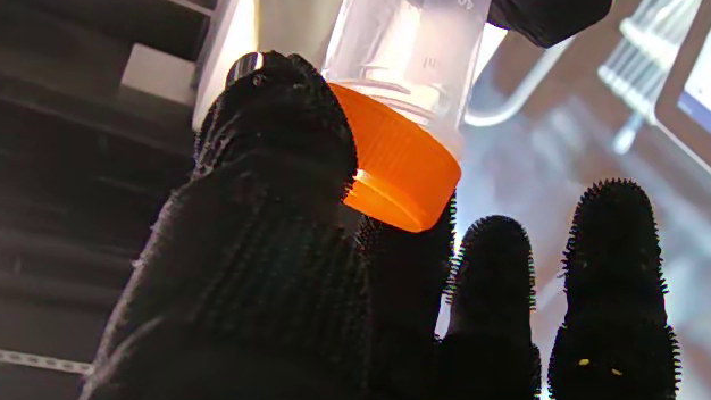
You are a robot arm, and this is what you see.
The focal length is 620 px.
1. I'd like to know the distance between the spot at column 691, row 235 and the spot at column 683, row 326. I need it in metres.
approx 0.106 metres
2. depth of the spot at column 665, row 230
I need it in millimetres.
699 millimetres from the camera.
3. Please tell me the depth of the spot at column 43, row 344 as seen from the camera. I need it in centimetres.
Somewhere near 235.4 centimetres.
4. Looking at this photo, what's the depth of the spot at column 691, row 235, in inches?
Close to 26.2 inches.
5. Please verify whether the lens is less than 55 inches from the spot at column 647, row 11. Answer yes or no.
Yes
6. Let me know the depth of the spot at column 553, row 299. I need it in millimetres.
That's 818 millimetres.
